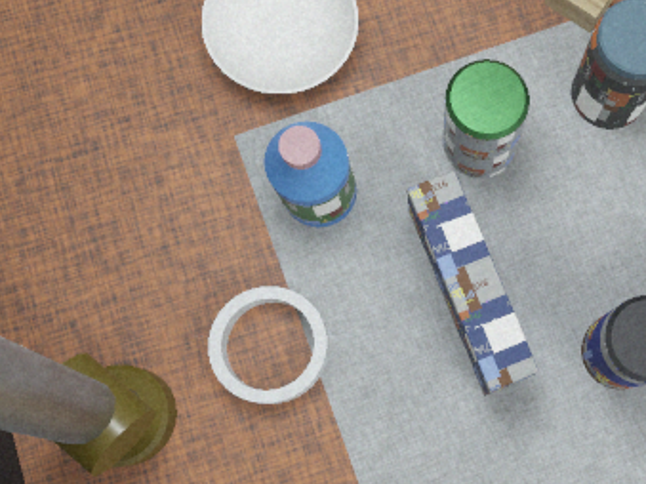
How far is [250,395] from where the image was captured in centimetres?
80.3

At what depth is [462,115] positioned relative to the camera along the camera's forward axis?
0.729 meters

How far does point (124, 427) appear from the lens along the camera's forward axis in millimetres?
715

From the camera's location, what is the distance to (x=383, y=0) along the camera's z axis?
2.905ft

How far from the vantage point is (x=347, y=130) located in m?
0.864

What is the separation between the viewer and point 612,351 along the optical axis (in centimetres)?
68.2
